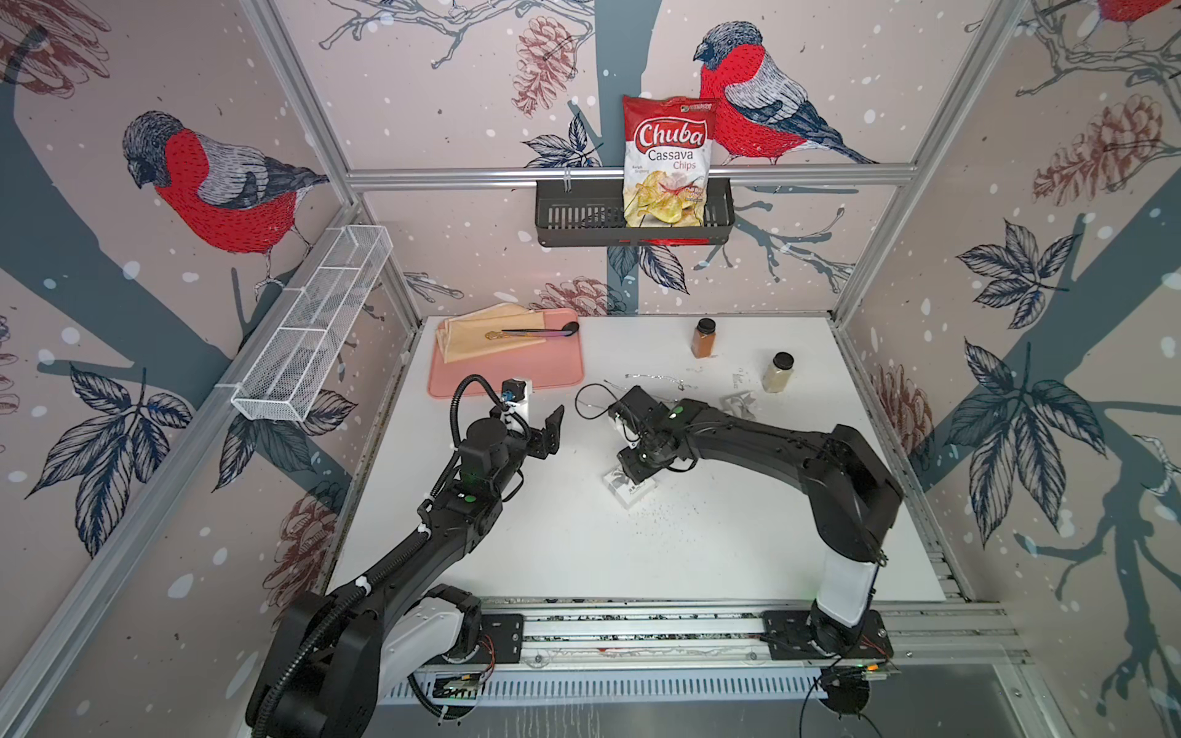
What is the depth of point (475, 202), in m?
1.020
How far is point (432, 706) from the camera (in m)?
0.689
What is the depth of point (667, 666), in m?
0.724
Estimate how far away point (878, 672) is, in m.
0.705
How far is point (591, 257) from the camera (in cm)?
113.2
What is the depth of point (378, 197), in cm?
99.7
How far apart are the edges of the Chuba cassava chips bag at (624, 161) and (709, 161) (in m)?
0.164
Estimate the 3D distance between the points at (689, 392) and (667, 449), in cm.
44.4
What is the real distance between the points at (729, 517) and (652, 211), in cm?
62.6
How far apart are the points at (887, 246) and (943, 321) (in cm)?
26.4
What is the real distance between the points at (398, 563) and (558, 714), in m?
0.398
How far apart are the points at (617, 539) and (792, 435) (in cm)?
45.9
